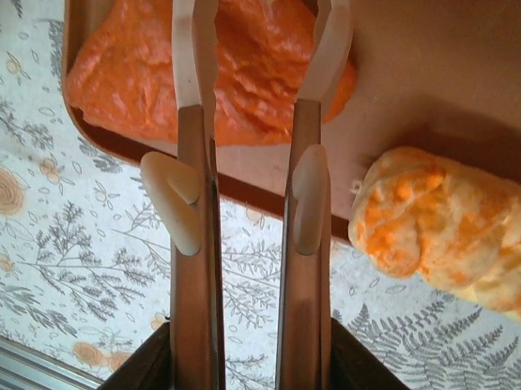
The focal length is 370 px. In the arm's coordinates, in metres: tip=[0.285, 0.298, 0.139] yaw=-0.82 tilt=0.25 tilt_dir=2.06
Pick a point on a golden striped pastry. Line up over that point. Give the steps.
Golden striped pastry: pixel (433, 217)
Spot straight below the gripper: (249, 337)
Gap right in the picture ≈ 0.061 m
Gap up in the picture ≈ 0.003 m
Picture right, in the arm's axes = (cos(yaw), sin(yaw)) = (cos(-0.82), sin(-0.82)) = (0.682, -0.731)
Picture up, in the arm's axes = (-sin(yaw), cos(yaw)) = (0.731, 0.682)
Move = gap right * picture right + gap up * picture up = 0.061 * (0.682, -0.731) + 0.003 * (0.731, 0.682) = (0.044, -0.043) m
New position = tip + move = (0.285, 0.298) + (0.044, -0.043) = (0.329, 0.255) m
Distance to move = sqrt(0.044^2 + (-0.043)^2) = 0.062 m
Lined up before the move (within 0.02 m)? 0.062 >= 0.02, so no
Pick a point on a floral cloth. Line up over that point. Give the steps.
Floral cloth: pixel (69, 282)
Spot straight below the gripper: (249, 337)
Gap right in the picture ≈ -0.179 m
Gap up in the picture ≈ -0.093 m (measured parallel to the ground, though from here the point appears above the landing spot)
Picture right, in the arm's axes = (cos(yaw), sin(yaw)) = (cos(-0.82), sin(-0.82)) = (0.682, -0.731)
Picture up, in the arm's axes = (-sin(yaw), cos(yaw)) = (0.731, 0.682)
Move = gap right * picture right + gap up * picture up = -0.179 * (0.682, -0.731) + (-0.093) * (0.731, 0.682) = (-0.190, 0.067) m
New position = tip + move = (0.285, 0.298) + (-0.190, 0.067) = (0.095, 0.365) m
Distance to move = sqrt((-0.190)^2 + 0.067^2) = 0.201 m
Lined up before the move (within 0.02 m)? 0.201 >= 0.02, so no
